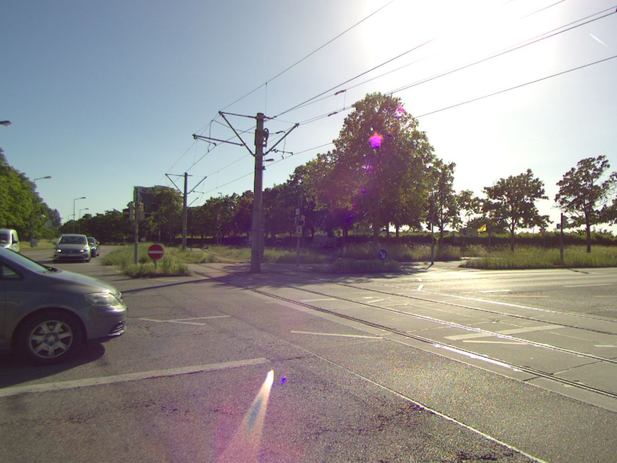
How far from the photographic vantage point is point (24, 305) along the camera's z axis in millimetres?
4976

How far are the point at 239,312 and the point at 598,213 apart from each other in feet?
161

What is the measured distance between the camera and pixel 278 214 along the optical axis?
6667 cm

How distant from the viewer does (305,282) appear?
14.3 meters

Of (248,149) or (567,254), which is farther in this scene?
(567,254)

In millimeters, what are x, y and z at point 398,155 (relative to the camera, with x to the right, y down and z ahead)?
(6447, -5264, 30609)

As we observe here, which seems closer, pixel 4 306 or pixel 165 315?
pixel 4 306

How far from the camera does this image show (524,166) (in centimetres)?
4515

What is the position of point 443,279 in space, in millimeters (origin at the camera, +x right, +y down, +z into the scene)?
(5192, 1775, 16160)

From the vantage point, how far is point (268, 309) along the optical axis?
877 centimetres

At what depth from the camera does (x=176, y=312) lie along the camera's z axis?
869 cm

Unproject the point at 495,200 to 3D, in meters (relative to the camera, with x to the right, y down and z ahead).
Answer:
(20.42, -3.22, 45.72)

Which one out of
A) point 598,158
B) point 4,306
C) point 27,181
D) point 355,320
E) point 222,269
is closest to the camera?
point 4,306

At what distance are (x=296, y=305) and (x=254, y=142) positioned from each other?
1115 cm

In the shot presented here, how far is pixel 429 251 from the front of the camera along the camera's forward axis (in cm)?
3347

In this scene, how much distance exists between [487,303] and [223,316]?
6361mm

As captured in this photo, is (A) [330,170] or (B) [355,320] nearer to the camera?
(B) [355,320]

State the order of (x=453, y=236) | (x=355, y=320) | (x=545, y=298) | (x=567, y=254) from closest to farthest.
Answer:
(x=355, y=320)
(x=545, y=298)
(x=567, y=254)
(x=453, y=236)

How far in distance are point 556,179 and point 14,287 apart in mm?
55637

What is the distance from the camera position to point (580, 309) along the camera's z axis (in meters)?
9.72

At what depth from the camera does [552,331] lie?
7226mm

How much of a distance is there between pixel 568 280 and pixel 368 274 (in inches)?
313

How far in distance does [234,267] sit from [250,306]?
11360 millimetres
